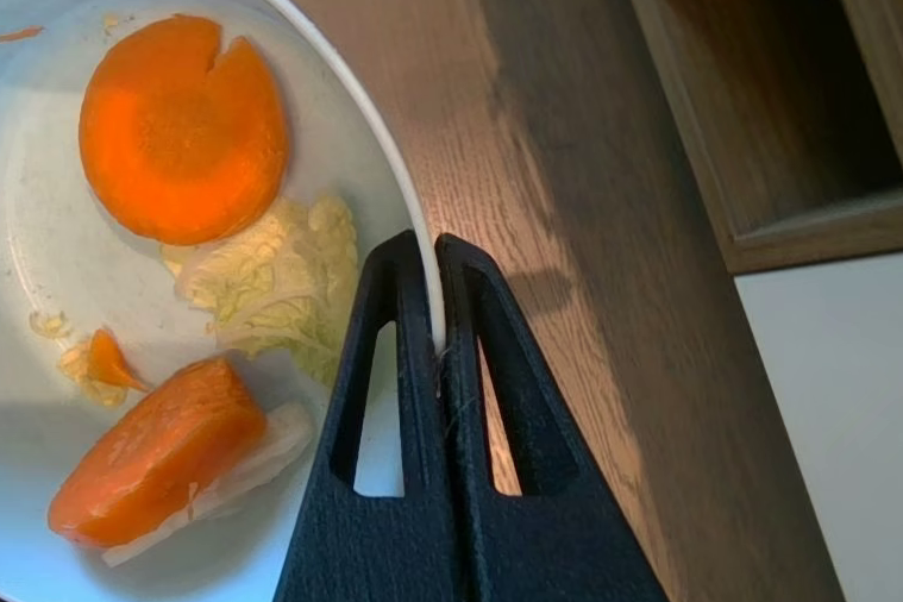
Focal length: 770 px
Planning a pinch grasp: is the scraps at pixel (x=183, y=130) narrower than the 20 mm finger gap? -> nope
